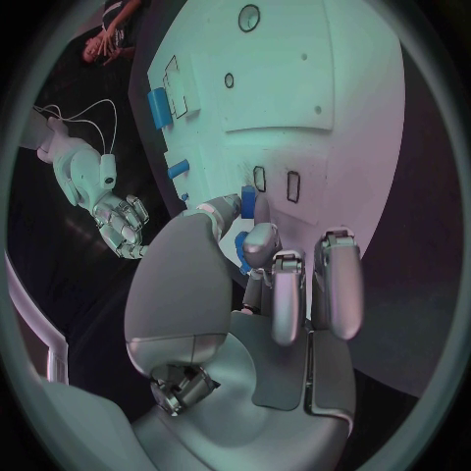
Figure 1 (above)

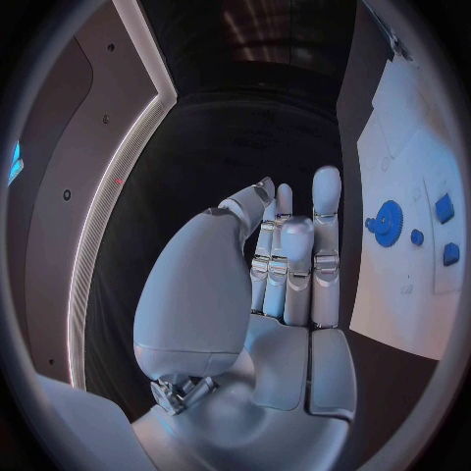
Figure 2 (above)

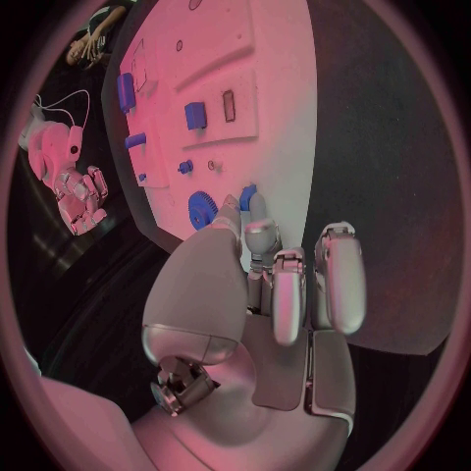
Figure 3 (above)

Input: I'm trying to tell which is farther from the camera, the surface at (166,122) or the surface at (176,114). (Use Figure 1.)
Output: surface at (166,122)
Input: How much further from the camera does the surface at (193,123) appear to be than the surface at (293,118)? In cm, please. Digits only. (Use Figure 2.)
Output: 23.7
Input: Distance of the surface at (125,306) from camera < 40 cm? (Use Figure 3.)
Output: No
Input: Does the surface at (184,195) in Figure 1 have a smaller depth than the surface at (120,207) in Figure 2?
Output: Yes
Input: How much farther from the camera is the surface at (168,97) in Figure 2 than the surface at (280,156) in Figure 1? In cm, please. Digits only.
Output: 99.1
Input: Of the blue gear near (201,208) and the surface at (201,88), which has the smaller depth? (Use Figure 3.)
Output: surface at (201,88)
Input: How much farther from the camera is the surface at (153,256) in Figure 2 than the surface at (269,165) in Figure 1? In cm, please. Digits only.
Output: 57.4
